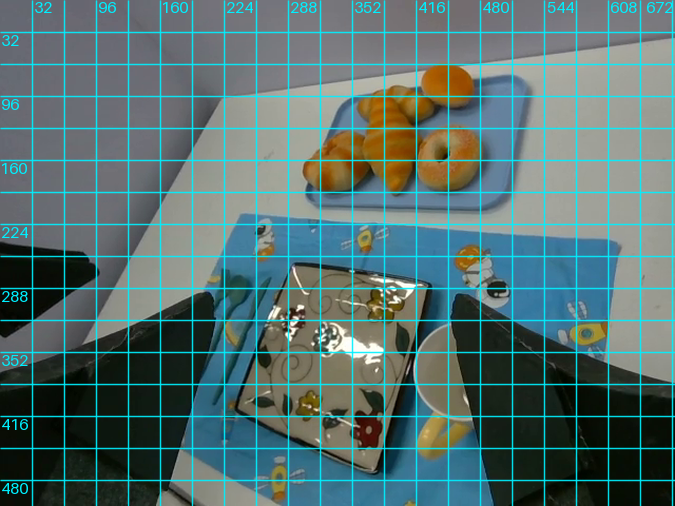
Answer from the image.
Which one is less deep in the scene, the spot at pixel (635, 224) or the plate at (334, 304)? spot at pixel (635, 224)
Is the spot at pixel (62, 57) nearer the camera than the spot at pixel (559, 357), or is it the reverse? spot at pixel (559, 357)
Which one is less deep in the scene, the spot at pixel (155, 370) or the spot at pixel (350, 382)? spot at pixel (155, 370)
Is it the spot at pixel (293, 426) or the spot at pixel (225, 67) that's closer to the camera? spot at pixel (293, 426)
